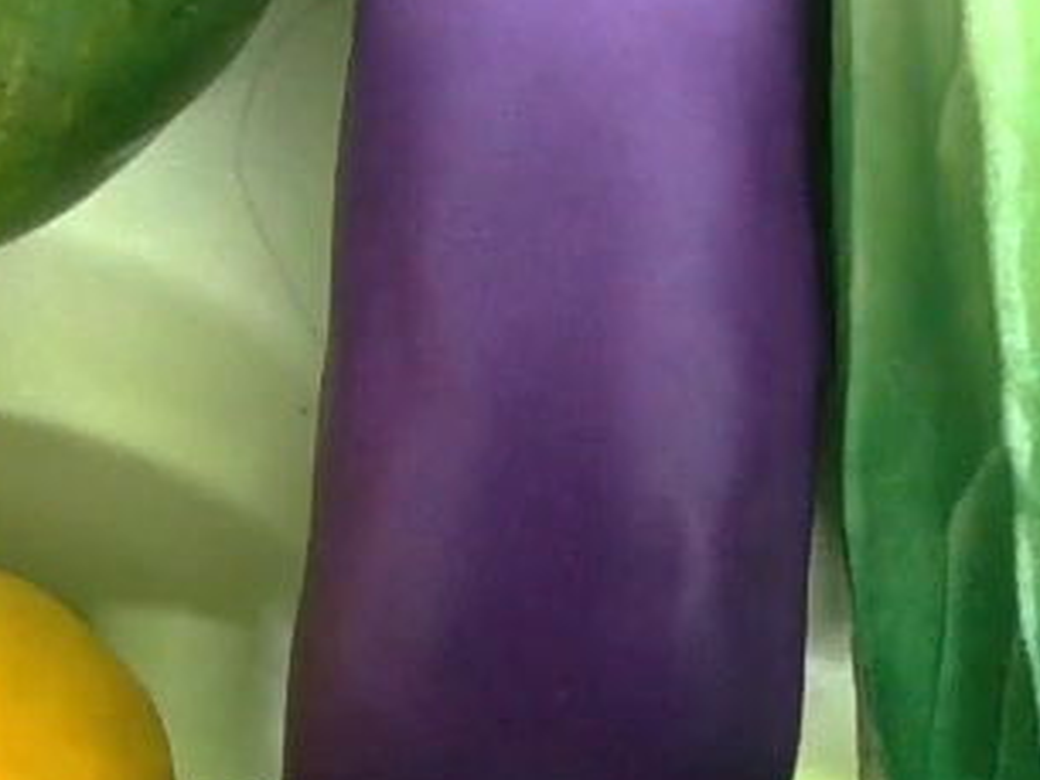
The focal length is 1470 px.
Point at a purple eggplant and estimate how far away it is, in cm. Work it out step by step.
Pixel: (550, 447)
Opposite edges: (318, 507), (810, 550)
Size in pixels = √((810 - 318)² + (550 - 507)²) = 494 px
Real size ≈ 4.2 cm
Distance from the camera = focal length × real size / size in pixels = 1470 × 4.2 / 494 = 12.5 cm
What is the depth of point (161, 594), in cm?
16.2
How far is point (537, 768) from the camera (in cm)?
12.4
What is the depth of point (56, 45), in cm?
8.9
